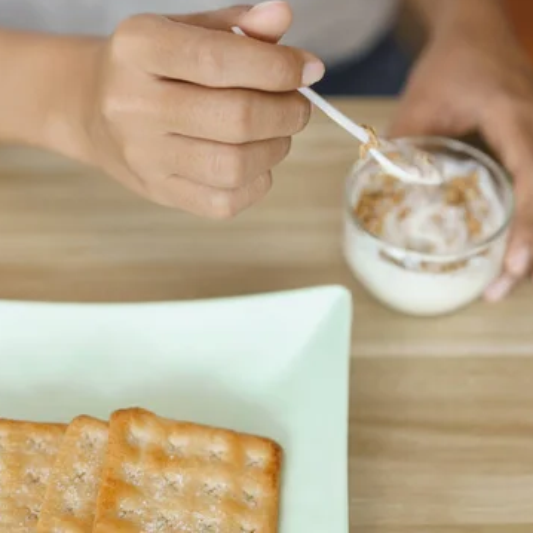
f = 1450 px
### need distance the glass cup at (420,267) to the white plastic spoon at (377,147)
5 cm or so.

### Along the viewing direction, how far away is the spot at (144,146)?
Depth: 58 cm.

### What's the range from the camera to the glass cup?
The glass cup sits about 61 cm away.

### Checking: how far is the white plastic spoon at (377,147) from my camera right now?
Roughly 62 cm.

